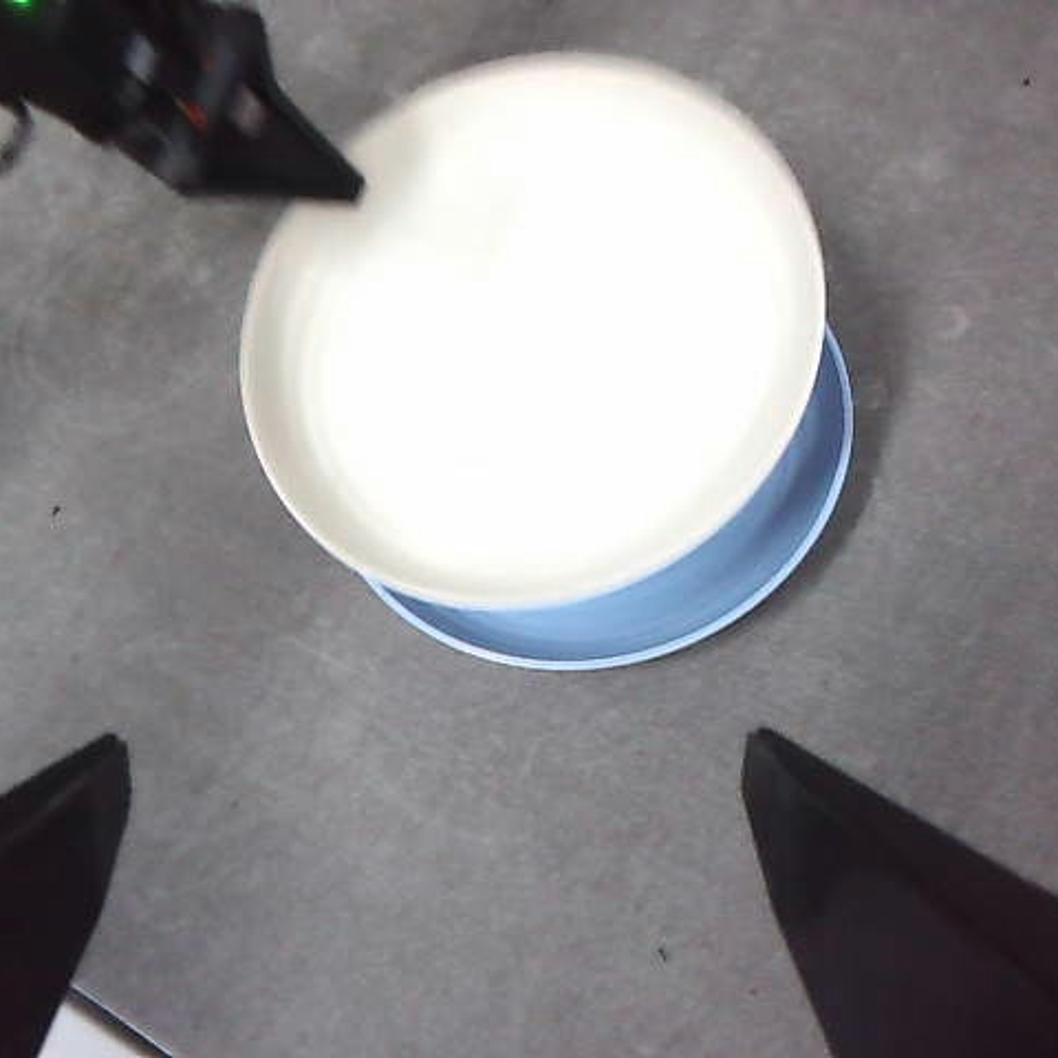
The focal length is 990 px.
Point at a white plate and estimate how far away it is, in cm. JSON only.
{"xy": [530, 369], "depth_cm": 37.5}
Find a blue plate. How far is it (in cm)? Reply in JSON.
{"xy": [695, 596], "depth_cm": 35.3}
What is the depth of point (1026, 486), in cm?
35.4
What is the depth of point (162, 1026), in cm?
34.7
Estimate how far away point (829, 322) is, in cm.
39.9
